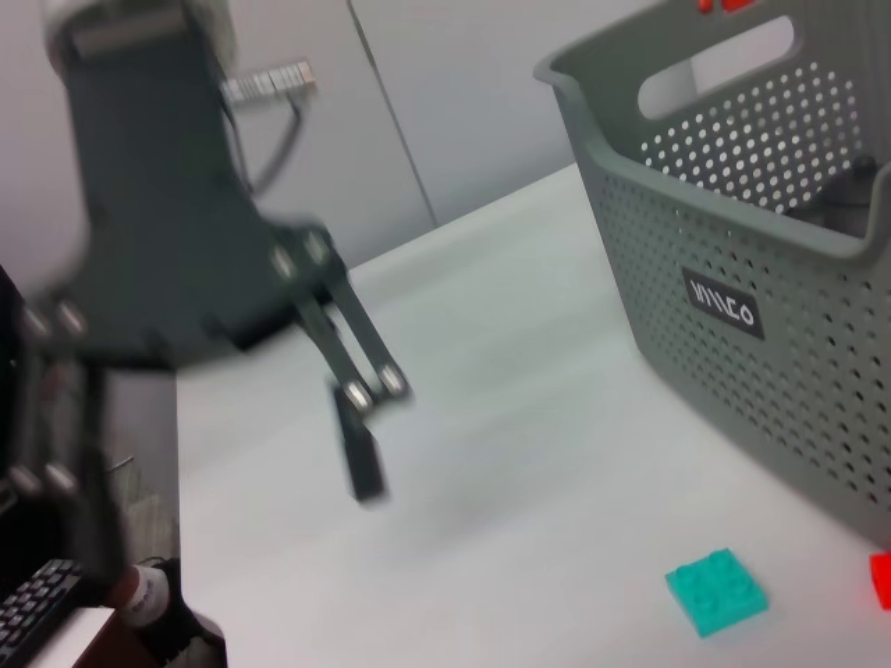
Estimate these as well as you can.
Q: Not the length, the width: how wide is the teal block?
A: My estimate is 1.3 inches.
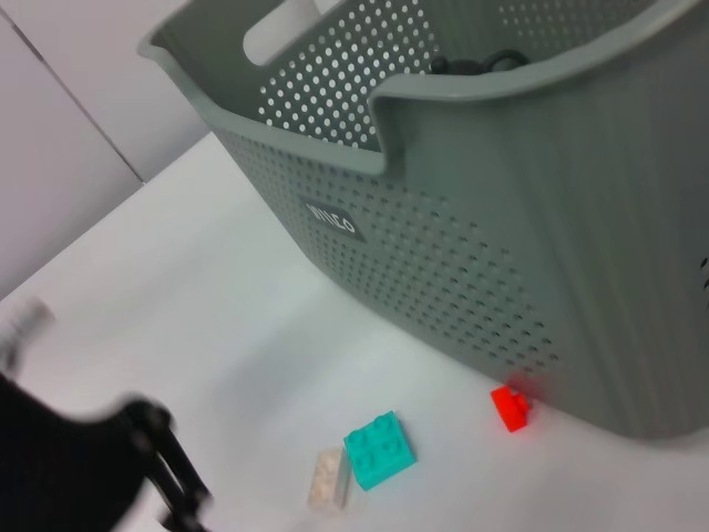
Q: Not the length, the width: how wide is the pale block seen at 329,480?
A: My estimate is 0.8 inches.
